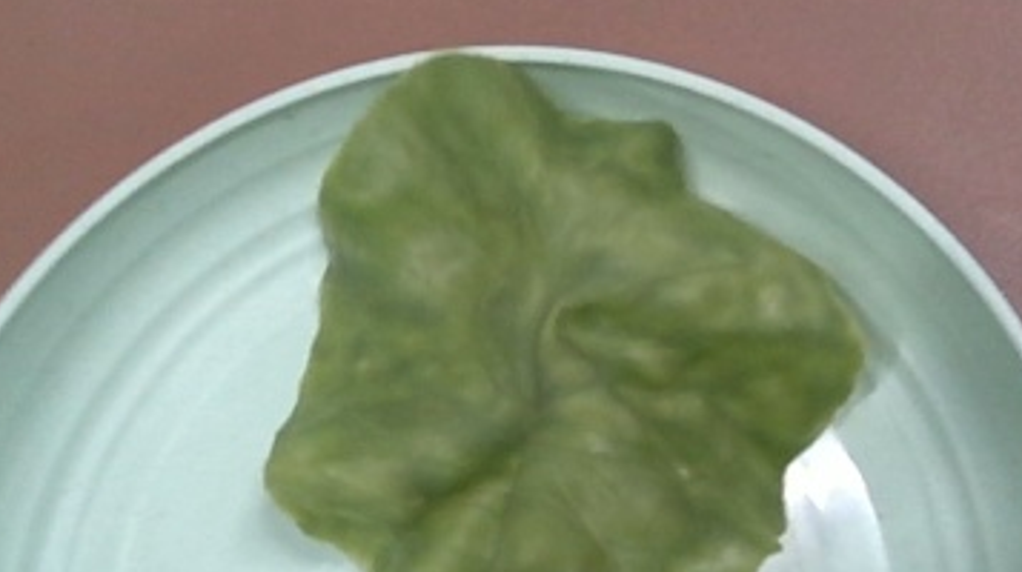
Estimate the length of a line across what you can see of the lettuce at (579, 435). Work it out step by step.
Actual span: about 8.9 cm
Opposite edges: (322, 296), (778, 542)
Span in the image = sqrt((778 - 322)^2 + (542 - 296)^2) = 518 px
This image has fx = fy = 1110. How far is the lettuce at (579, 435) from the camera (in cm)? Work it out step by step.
Depth = focal length * actual span / span in the image = 1110 * 8.9 / 518 = 19.1 cm
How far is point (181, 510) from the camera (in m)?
0.197
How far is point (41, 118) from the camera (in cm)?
23.4
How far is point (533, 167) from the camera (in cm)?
18.9
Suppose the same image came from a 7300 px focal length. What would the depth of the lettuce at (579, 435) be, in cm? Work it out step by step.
Depth = focal length * actual span / span in the image = 7300 * 8.9 / 518 = 125.4 cm
